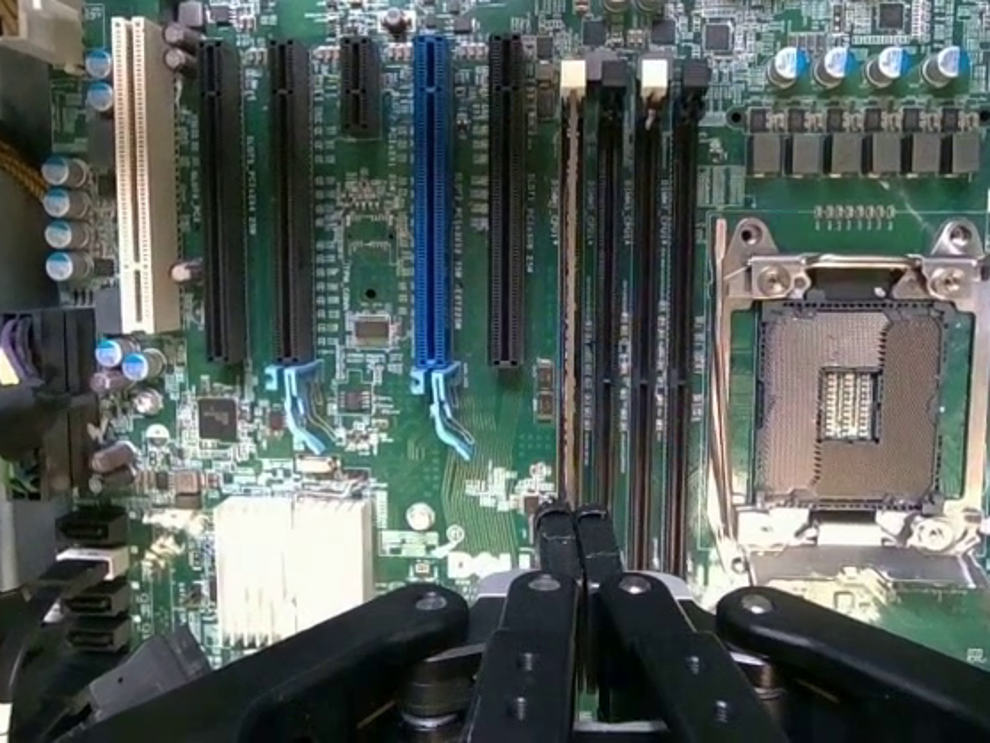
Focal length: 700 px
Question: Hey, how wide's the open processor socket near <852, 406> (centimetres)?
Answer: I'd estimate 7.6 cm.

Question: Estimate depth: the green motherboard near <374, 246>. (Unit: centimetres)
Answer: It's about 20.1 cm away.

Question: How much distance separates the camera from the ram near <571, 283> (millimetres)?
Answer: Around 195 mm.

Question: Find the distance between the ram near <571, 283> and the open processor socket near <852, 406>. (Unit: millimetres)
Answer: approx 86 mm

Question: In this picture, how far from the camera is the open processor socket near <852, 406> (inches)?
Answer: The camera is 7.7 in from the open processor socket near <852, 406>.

